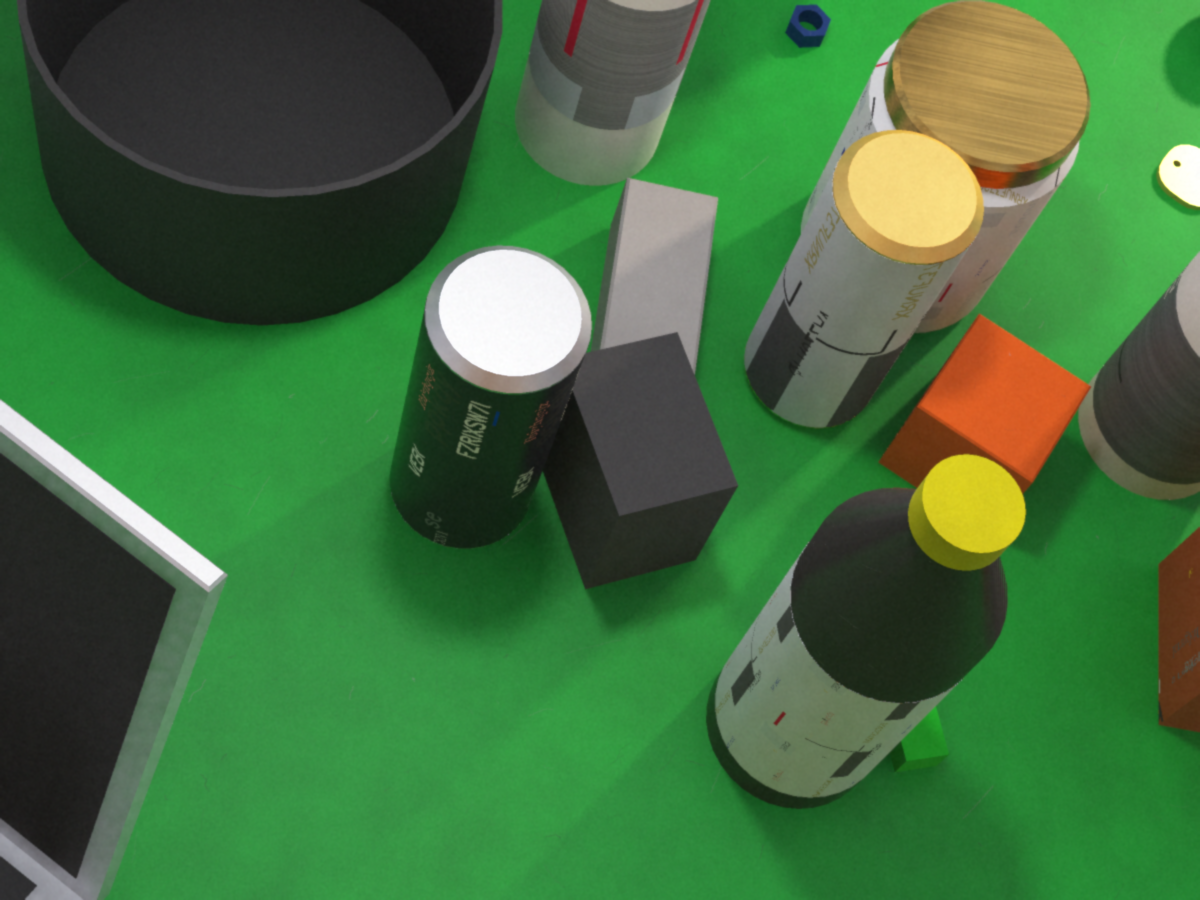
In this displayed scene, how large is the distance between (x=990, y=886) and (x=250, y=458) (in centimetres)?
30.8

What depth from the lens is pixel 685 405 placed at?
0.73m

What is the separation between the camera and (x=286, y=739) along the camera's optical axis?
0.73 m

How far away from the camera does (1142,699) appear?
792 mm

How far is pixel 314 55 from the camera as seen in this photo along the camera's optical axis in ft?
2.77

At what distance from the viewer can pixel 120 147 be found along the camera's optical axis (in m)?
0.71

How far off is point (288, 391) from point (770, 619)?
0.708 feet

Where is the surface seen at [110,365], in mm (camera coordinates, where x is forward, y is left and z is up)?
(775, 180, 31)

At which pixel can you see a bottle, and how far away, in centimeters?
(866, 633), 62.0 centimeters

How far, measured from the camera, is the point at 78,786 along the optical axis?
25.17 inches

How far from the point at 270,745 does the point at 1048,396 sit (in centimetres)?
31.1

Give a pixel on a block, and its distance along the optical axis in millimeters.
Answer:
(656, 267), 792 millimeters

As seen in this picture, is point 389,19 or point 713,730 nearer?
point 713,730

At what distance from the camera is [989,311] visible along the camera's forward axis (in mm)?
855

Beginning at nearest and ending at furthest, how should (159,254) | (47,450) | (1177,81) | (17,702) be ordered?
(47,450), (17,702), (159,254), (1177,81)

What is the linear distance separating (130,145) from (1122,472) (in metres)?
0.41

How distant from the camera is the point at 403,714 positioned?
29.05 inches

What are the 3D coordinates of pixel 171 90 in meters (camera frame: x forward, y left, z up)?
(0.826, 0.168, 0.141)

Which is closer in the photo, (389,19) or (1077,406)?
(1077,406)
